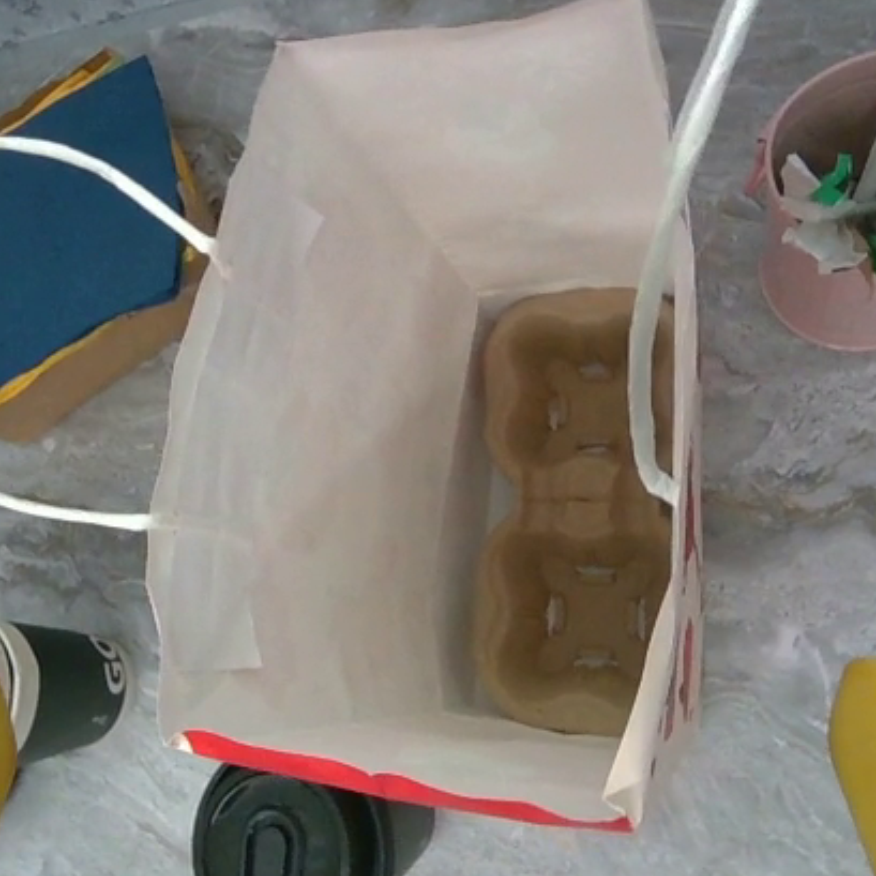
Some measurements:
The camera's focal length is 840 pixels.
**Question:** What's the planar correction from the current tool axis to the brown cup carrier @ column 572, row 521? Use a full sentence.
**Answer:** To center the brown cup carrier @ column 572, row 521 on the tool axis, the gripper moves 80 mm right and 166 mm down.

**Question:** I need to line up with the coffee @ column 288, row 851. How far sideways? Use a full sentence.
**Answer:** The arm's lateral step to align the jaws with the coffee @ column 288, row 851 is 50 mm left.

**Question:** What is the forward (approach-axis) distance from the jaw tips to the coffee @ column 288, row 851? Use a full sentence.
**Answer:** The coffee @ column 288, row 851 lies ahead of the gripper tips, along the gripper axis, by 150 mm.

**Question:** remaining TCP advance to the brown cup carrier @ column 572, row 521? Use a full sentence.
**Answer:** In the gripper's forward direction, the gap from the tips to the brown cup carrier @ column 572, row 521 measures 282 mm.

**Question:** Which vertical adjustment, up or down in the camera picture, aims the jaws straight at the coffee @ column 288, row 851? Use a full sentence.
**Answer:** Per the wrist feed, pointing the jaws at the coffee @ column 288, row 851 needs a move down.

